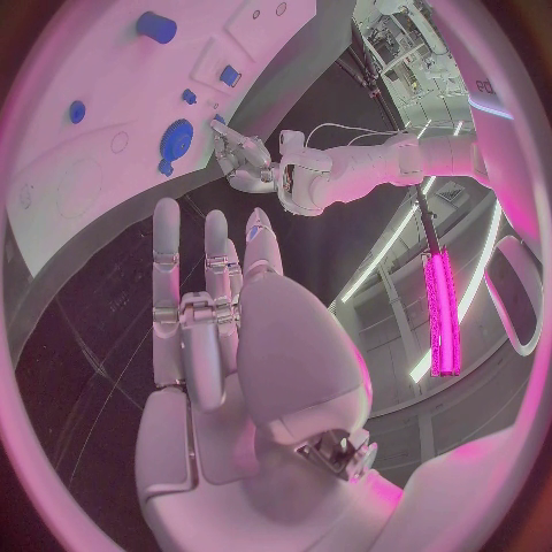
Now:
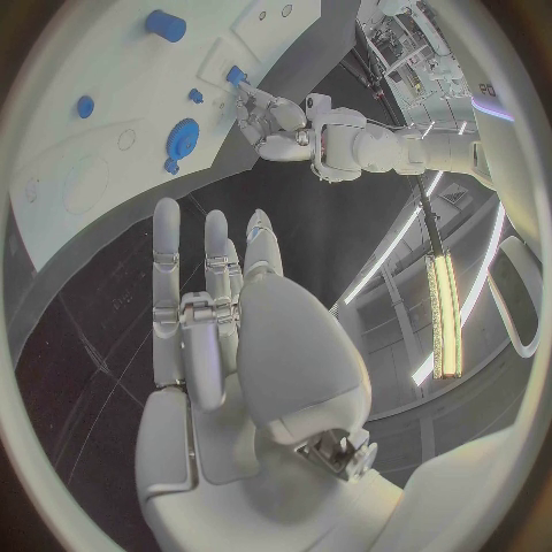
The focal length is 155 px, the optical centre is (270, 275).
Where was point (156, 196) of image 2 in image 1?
[153, 197]
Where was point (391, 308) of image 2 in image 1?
[388, 306]
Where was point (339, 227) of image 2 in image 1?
[336, 225]
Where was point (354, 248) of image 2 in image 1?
[351, 247]
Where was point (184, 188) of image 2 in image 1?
[179, 188]
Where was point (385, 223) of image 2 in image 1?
[382, 221]
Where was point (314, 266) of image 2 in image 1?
[311, 265]
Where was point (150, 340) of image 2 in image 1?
[148, 341]
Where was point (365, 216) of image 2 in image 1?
[361, 215]
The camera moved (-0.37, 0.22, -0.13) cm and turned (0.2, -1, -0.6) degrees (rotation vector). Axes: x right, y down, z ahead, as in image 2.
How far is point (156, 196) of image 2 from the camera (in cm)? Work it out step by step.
Same point in image 1: (153, 197)
Lens distortion: too large to triangulate
Depth: about 24.5 cm
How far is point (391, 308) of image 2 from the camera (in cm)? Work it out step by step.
Same point in image 1: (388, 306)
Lens distortion: too large to triangulate
Depth: about 230.4 cm
